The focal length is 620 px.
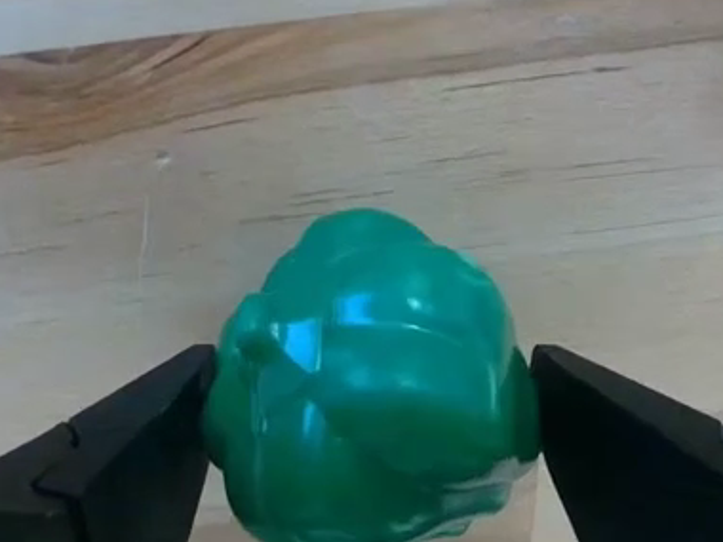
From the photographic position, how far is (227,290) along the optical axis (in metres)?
0.105

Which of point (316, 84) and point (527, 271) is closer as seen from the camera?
point (316, 84)

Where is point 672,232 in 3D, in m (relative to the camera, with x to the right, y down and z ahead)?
(0.055, -0.007, 0.112)

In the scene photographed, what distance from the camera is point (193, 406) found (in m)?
0.088

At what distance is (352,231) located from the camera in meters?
0.093

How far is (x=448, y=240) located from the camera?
4.20 inches

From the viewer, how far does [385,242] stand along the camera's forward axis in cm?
9.3

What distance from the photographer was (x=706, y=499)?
0.221 feet

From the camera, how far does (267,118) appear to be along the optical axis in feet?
0.303

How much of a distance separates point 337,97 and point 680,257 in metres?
0.070

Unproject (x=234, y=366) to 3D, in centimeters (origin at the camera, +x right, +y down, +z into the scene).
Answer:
(-1.8, 1.4, 8.8)

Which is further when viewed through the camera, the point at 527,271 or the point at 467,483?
the point at 527,271

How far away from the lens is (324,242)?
92mm

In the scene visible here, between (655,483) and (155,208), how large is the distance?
0.261 feet

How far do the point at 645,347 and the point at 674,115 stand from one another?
0.047m

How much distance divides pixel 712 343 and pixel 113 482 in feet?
0.379

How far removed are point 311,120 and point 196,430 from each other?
0.050 metres

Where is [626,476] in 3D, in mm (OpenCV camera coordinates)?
(34, 26, 81)

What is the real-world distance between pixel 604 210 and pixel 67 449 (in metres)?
0.090

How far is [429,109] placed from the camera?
0.095 metres
